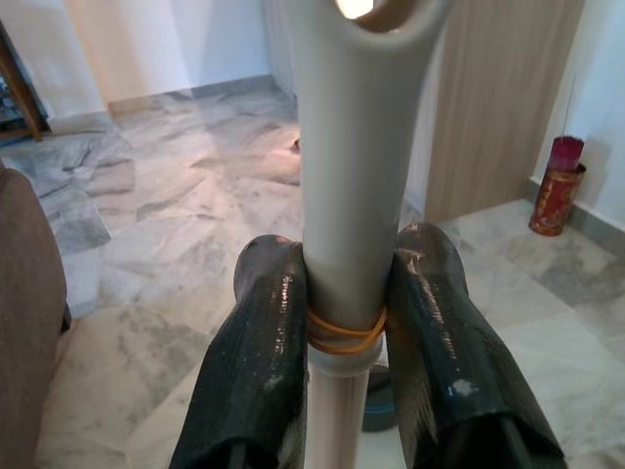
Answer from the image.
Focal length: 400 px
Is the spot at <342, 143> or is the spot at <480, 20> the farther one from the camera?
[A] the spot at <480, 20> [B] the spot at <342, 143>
A
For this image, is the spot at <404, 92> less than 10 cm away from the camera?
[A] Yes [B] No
A
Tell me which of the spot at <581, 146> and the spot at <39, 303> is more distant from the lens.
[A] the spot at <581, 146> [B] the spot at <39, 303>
A
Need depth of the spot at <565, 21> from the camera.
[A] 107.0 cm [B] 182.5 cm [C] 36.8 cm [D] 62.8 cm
A
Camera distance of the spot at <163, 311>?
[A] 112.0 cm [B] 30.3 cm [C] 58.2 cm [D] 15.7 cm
A
